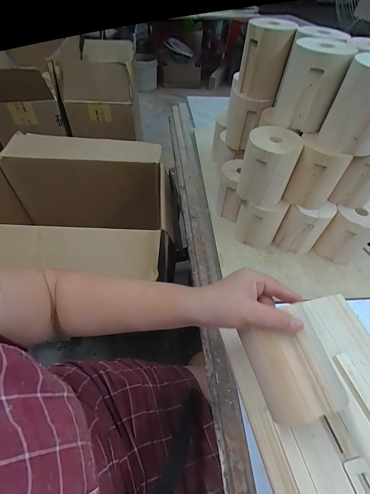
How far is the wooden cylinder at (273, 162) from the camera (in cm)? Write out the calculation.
Endpoints: (279, 127), (258, 206)
Actual size ~ 13.3 cm
Apparent size = sqrt((279 - 258)**2 + (206 - 127)**2) = 82 px
Focal length ~ 250 px
Depth = focal length * actual size / apparent size = 250 * 13.3 / 82 = 40.5 cm
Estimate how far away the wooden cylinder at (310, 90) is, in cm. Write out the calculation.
Endpoints: (330, 39), (299, 131)
Actual size ~ 14.5 cm
Apparent size = sqrt((330 - 299)**2 + (131 - 39)**2) = 97 px
Depth = focal length * actual size / apparent size = 250 * 14.5 / 97 = 37.4 cm
